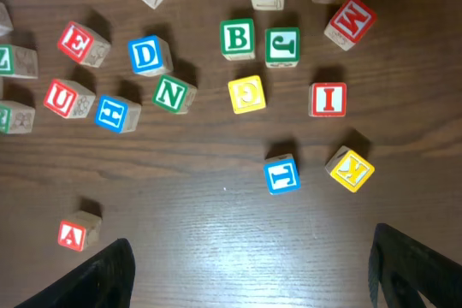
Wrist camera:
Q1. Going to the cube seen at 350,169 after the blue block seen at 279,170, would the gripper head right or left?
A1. right

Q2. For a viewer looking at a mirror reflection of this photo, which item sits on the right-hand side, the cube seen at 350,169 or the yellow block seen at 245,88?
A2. the yellow block

